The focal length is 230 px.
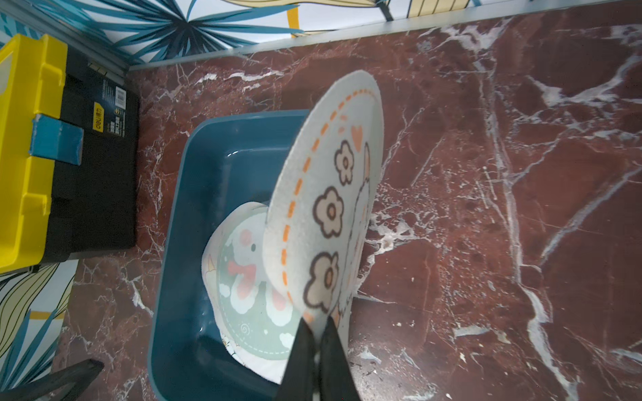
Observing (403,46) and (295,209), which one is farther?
(403,46)

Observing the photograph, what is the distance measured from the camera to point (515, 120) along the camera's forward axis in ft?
0.852

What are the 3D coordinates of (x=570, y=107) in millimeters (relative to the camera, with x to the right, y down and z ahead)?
(260, -90, 245)

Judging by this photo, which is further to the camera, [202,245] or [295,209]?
[202,245]

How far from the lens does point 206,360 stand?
0.335m

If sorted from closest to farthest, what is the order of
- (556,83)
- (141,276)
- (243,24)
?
(556,83) → (243,24) → (141,276)

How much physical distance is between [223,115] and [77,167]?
0.824 ft

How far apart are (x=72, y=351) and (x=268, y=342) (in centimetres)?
50.4

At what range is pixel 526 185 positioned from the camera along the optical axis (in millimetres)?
249

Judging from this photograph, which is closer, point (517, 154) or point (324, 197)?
point (324, 197)

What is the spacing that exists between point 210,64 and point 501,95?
1.586 ft

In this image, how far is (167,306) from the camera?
31.6 cm

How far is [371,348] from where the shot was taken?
278mm

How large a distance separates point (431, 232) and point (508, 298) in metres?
0.091

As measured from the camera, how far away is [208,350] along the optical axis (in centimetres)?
34.1

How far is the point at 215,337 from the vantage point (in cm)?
34.9

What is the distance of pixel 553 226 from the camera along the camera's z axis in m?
0.237

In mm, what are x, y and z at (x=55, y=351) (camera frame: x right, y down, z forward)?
(-579, 307, 485)

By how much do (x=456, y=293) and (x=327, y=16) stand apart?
402mm

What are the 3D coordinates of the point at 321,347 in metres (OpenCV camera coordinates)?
(0.000, 0.046, 0.078)

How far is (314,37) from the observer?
0.382m

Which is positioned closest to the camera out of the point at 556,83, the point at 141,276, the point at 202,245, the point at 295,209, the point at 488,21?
the point at 295,209

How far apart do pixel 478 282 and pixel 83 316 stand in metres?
0.719
